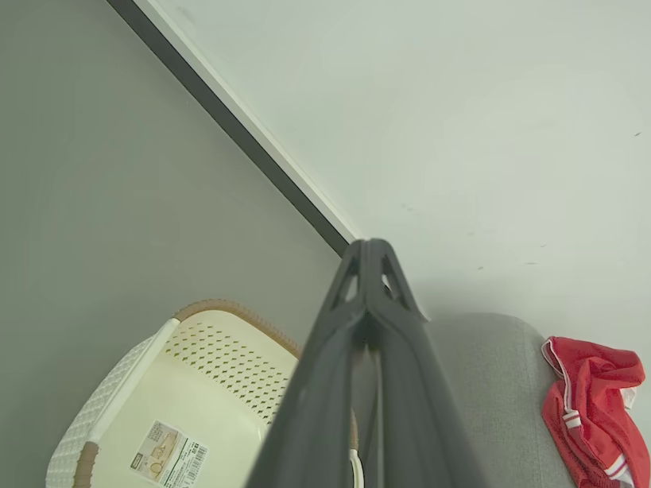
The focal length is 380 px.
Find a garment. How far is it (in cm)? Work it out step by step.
Position in the image: (601, 371)
Edge pixels: (545, 422), (633, 422)
Apparent size = 633 - 545 = 88 px
Real size ≈ 12.5 cm
Distance = focal length · real size / apparent size = 380 · 12.5 / 88 = 54.0 cm
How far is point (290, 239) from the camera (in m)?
0.76
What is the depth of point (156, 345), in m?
0.34
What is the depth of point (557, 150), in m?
0.61
